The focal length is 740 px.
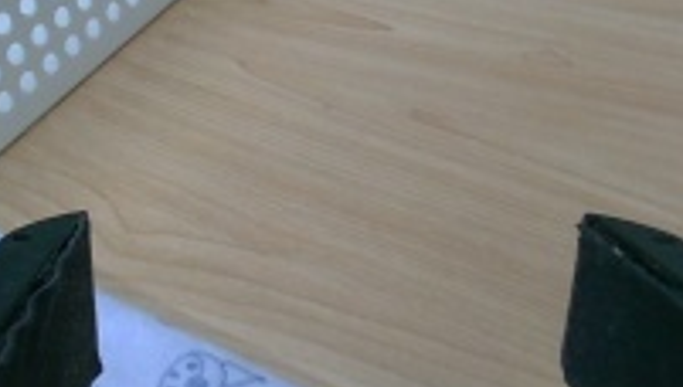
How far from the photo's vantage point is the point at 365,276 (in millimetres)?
259

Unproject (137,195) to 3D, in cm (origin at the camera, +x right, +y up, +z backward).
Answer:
(-8.3, -0.1, -29.4)

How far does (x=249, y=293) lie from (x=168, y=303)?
0.096 feet

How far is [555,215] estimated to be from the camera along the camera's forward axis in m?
0.27

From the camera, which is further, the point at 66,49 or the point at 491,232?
the point at 66,49

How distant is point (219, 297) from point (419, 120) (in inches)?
4.56

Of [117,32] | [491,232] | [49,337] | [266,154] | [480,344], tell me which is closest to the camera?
[49,337]

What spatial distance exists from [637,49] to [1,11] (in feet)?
0.89

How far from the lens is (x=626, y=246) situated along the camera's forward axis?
9.1cm

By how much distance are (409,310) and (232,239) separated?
7.2cm

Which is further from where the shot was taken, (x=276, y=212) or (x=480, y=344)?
(x=276, y=212)

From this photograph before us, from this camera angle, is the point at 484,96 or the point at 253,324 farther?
the point at 484,96

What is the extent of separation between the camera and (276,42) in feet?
1.19

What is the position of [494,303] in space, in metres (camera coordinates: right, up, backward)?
(0.049, -0.036, -0.248)

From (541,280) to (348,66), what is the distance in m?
0.14

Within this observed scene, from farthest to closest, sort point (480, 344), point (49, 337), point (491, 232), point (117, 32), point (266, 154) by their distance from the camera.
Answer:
point (117, 32) > point (266, 154) > point (491, 232) > point (480, 344) > point (49, 337)

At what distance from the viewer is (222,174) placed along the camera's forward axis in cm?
29.9

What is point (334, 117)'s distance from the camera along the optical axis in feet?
1.05

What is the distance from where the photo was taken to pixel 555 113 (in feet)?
1.02

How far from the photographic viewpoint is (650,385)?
0.08m

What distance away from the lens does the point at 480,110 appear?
0.32 meters

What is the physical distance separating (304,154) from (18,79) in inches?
5.09

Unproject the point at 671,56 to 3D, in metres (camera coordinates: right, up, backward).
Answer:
(0.140, 0.059, -0.332)
